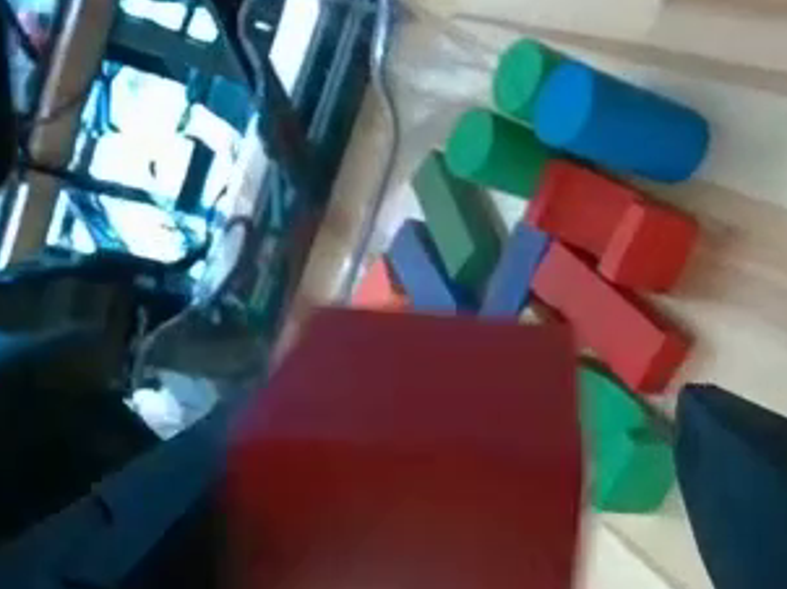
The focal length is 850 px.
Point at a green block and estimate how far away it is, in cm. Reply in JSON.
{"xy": [459, 217], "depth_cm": 40.3}
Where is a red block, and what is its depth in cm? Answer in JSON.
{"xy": [634, 340], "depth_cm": 30.7}
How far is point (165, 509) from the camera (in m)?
0.071
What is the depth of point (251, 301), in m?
0.581
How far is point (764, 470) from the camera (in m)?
0.084
